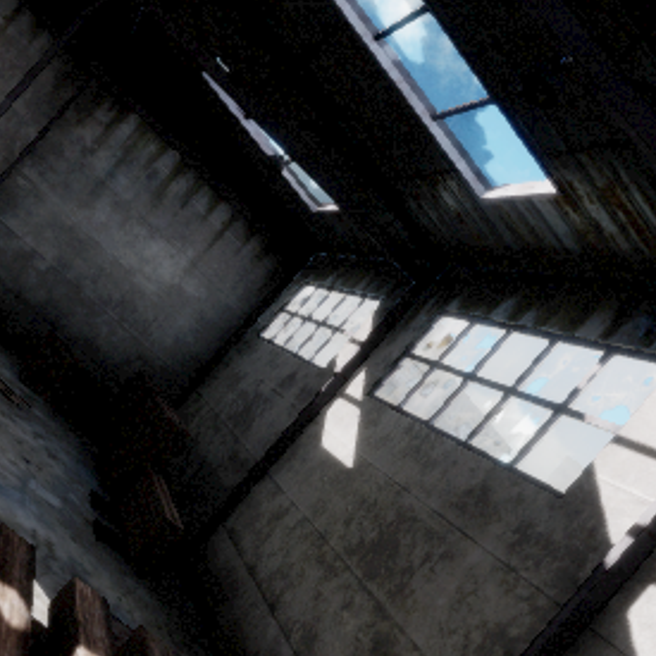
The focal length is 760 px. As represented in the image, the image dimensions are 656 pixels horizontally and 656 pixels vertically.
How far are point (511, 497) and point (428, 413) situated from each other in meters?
35.9

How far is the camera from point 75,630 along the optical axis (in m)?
3.38

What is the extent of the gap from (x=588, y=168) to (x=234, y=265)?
1387cm

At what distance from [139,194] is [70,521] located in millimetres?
11837

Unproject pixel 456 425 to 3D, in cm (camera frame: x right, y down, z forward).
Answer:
(703, 569, 4579)

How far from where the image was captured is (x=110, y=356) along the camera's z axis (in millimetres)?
21408

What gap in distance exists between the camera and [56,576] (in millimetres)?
9300

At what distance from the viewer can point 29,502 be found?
10858mm

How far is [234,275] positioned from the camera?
73.5 ft

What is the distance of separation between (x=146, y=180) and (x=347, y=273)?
21.1 feet

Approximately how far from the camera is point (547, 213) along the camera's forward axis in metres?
11.3

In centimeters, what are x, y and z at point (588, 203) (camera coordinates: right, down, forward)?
(317, -156, 1037)

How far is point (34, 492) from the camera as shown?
11405 mm

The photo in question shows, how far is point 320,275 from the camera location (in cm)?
2110

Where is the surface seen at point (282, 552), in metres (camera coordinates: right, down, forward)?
(-0.81, 3.63, 12.27)

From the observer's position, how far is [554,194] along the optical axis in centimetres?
1068

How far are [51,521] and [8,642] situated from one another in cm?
879
